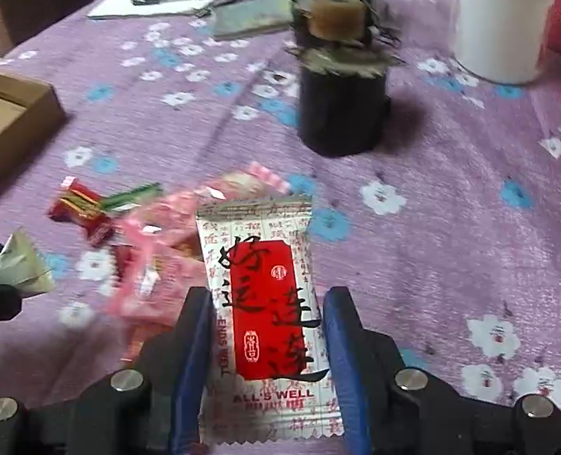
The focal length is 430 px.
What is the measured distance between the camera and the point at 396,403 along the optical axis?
0.258ft

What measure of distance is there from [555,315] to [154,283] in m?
0.191

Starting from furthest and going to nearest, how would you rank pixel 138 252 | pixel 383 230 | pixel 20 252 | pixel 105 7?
pixel 105 7 > pixel 383 230 > pixel 138 252 > pixel 20 252

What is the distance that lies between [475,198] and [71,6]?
1562 mm

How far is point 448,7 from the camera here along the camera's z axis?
0.312 m

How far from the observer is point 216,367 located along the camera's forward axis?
112 mm

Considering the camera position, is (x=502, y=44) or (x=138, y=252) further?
(x=502, y=44)

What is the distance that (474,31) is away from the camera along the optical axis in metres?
0.290

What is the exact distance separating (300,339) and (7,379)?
0.184m

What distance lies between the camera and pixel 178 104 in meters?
0.329

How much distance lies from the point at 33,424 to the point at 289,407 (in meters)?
0.066

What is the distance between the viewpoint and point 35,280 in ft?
0.554

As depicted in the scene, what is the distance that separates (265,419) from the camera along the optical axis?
0.108 metres

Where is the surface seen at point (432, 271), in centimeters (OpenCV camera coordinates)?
(8.0, 2.4, 21.2)

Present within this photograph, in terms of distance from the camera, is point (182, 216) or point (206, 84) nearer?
point (182, 216)

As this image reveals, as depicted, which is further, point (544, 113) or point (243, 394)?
point (544, 113)

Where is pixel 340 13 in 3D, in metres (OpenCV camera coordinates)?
(0.037, -0.127, 0.227)

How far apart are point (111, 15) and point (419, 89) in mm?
436

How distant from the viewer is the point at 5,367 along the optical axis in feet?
0.640

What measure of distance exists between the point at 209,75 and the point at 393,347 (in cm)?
32.4

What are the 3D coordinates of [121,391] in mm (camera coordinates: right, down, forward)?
(-31, 33, 76)

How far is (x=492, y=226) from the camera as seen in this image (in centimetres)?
21.6

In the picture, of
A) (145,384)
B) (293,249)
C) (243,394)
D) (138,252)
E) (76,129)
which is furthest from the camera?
(76,129)
